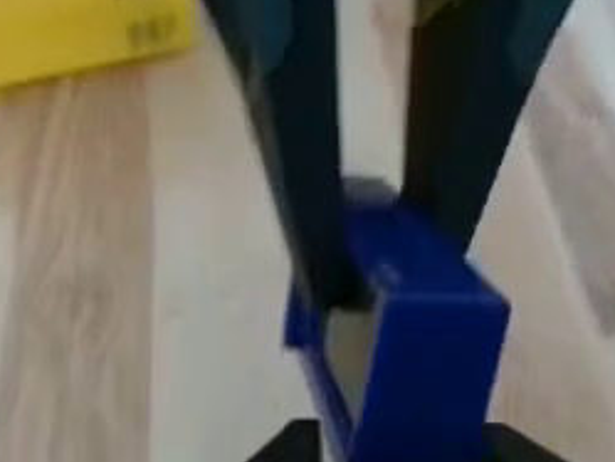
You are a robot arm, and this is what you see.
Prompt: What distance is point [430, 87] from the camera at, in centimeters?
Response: ~13.8 cm

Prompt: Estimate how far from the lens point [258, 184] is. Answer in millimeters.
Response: ~282 mm

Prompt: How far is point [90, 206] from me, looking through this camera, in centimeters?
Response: ~28.2 cm

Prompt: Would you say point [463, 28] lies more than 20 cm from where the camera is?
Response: No

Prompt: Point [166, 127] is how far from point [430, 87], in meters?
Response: ~0.183 m

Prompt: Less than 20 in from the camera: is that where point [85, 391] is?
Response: Yes

